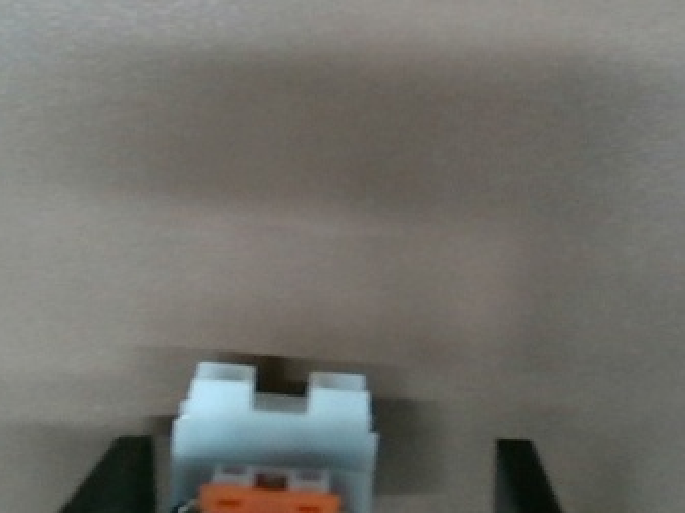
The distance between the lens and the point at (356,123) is 15.5 centimeters.
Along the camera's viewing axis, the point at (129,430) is 16.7 centimeters out.
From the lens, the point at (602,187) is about 16.1 centimeters away.
